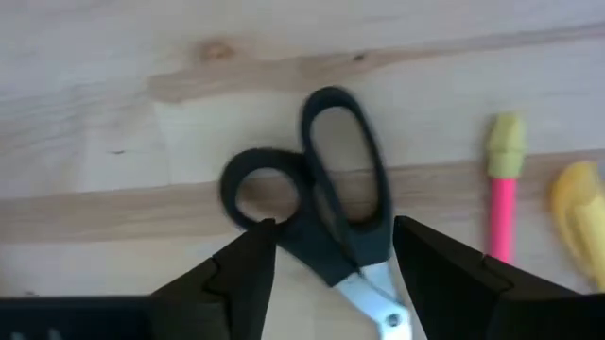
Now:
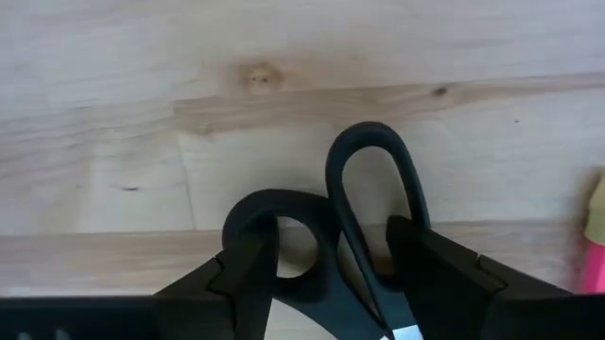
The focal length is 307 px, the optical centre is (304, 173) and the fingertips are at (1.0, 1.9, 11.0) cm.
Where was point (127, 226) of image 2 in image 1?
[118, 183]
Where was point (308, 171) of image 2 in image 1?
[265, 127]
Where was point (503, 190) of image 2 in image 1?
[422, 138]
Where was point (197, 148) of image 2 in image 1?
[171, 115]
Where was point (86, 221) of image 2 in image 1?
[83, 182]
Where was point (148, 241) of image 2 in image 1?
[137, 195]
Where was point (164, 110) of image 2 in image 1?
[144, 86]
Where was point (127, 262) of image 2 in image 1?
[121, 213]
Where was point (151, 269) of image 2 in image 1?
[142, 219]
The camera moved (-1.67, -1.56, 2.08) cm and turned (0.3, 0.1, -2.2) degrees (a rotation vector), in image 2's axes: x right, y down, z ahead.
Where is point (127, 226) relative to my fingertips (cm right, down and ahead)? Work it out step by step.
Match in image 1: (118, 183)
Lens distortion: small
Corrected for the turn = (118, 183) rotated by (-0.3, -0.1, 2.2) degrees = (117, 177)
Parallax in y = 177 - 226 = -49 px
Pixels from centre = 177 - 173 = 4 px
Depth = (focal length * move down - pixels from centre * move ahead) / parallax = (307 * (-1.56) - 4 * 2.08) / (-49) = (-478.92 - 8.32) / (-49) = -487.24 / (-49) = 9.9 cm
Right of the camera = (x - centre x) * depth / focal length = (127 - 304) * 9.9 / 307 = -5.7 cm
Down from the camera = (y - centre y) * depth / focal length = (226 - 173) * 9.9 / 307 = 1.7 cm
Offset = (right, down, depth) - fingertips = (-5.7, 1.7, 9.9) - (1.0, 1.9, 11.0) = (-6.7, -0.2, -1.1) cm
Between the fingers? no
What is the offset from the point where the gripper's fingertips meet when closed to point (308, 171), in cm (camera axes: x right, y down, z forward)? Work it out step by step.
Match in image 1: (265, 127)
Lens distortion: small
Corrected for the turn = (265, 127) rotated by (-0.3, -0.1, 2.2) degrees = (266, 127)
Parallax in y = 127 - 171 = -44 px
Pixels from centre = 127 - 173 = -46 px
Depth = (focal length * move down - pixels from centre * move ahead) / parallax = (307 * (-1.56) - (-46) * 2.08) / (-44) = (-478.92 - (-95.68)) / (-44) = -383.24 / (-44) = 8.7 cm
Right of the camera = (x - centre x) * depth / focal length = (308 - 304) * 8.7 / 307 = 0.1 cm
Down from the camera = (y - centre y) * depth / focal length = (171 - 173) * 8.7 / 307 = -0.1 cm
Offset = (right, down, depth) - fingertips = (0.1, -0.1, 8.7) - (1.0, 1.9, 11.0) = (-0.9, -2.0, -2.3) cm
Between the fingers? no
